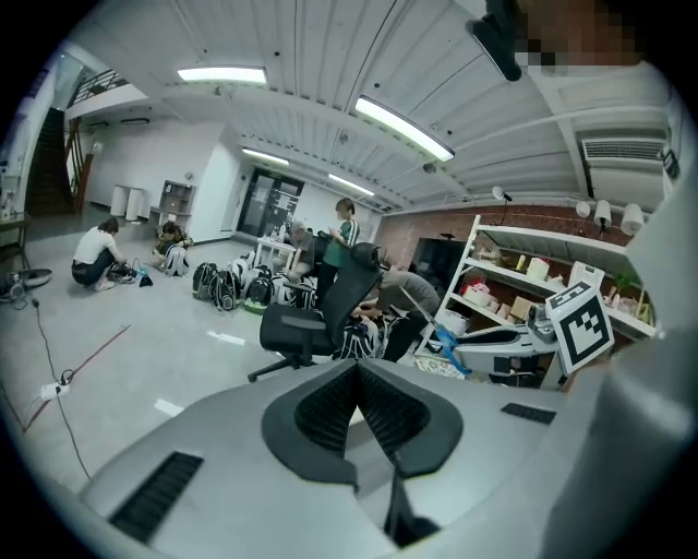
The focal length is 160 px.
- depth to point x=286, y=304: 204 cm.
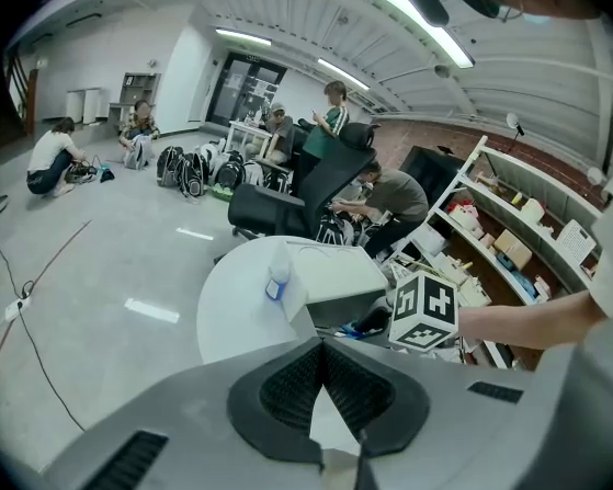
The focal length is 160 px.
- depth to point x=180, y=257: 99 cm.
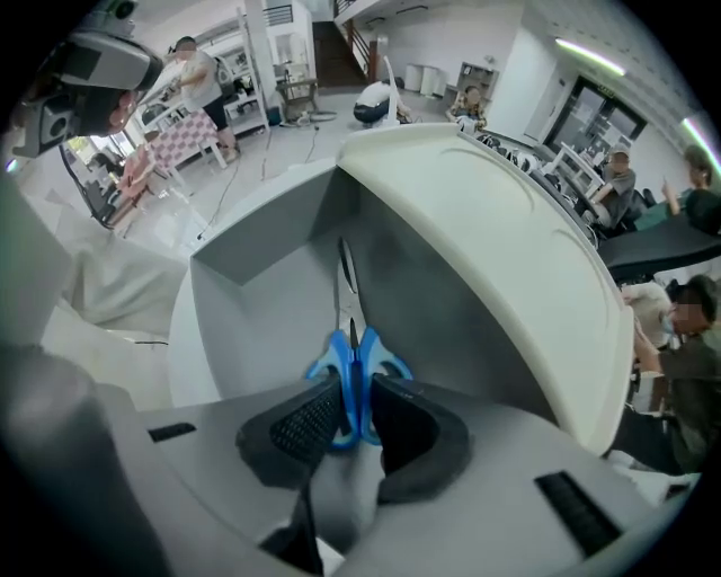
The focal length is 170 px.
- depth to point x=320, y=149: 141 cm.
